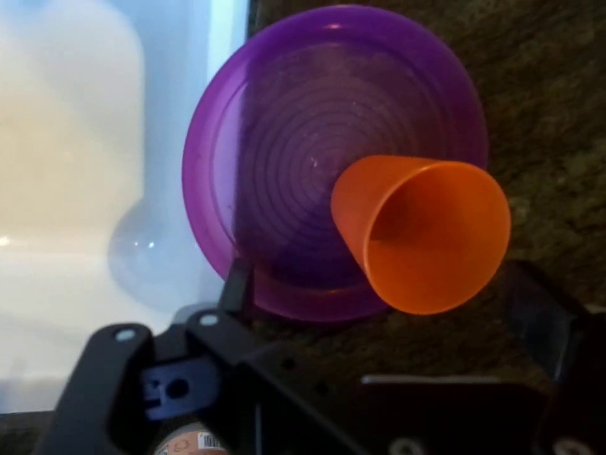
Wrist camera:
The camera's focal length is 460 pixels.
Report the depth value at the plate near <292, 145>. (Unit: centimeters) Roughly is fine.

28 centimeters.

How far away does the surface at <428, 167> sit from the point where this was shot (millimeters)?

Depth: 212 millimeters.

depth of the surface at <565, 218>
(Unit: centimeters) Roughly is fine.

Its depth is about 35 centimeters.

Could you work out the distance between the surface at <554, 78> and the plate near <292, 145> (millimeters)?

Looks like 183 millimeters.

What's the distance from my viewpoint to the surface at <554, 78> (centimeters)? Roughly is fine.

Depth: 31 centimeters.

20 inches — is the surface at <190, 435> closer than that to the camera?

Yes

